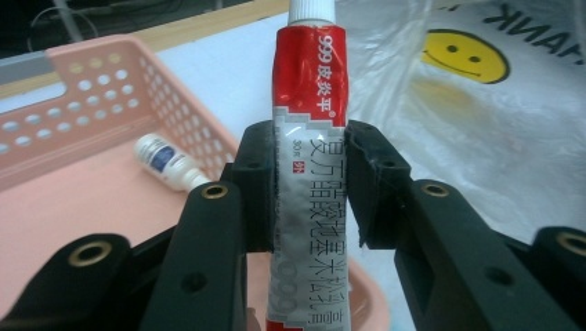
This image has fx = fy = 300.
Looking through the camera, the red-and-white ointment tube located at 311,104 is about 9.4 cm away.
Comparing the small white bottle located at 169,162 and the yellow smiley located at 465,55, the smaller distance from the camera belongs to the small white bottle.
Going straight from the yellow smiley located at 465,55 to the basket located at 83,88 covers 47.7 cm.
Measured in 3D, the distance from the red-and-white ointment tube located at 311,104 to the small white bottle located at 169,162 is 17.8 cm.
The extra depth of the basket located at 83,88 over the spot at 306,159 is 15.8 cm.
